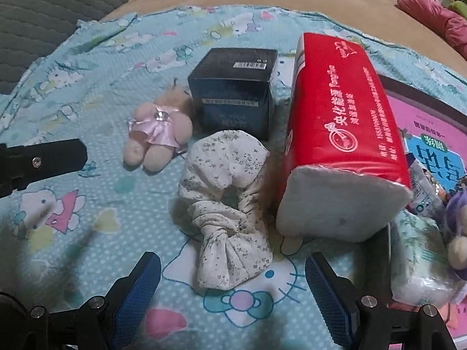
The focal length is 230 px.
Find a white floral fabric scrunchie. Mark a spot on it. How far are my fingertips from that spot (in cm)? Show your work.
Where the fingertips would meet: at (237, 257), depth ≈ 12.9 cm
White floral fabric scrunchie: at (225, 208), depth ≈ 15.3 cm
Ahead = object depth − fingertip depth = 15.3 − 12.9 = 2.4 cm
Right of the fingertips ≈ -0.8 cm
Down from the fingertips ≈ -2.7 cm
Total distance = √(ahead² + right² + down²) = √(2.4² + (-0.8)² + (-2.7)²) = 3.7 cm
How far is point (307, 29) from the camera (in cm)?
35.2
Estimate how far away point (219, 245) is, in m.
0.142
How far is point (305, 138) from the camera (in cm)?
11.2
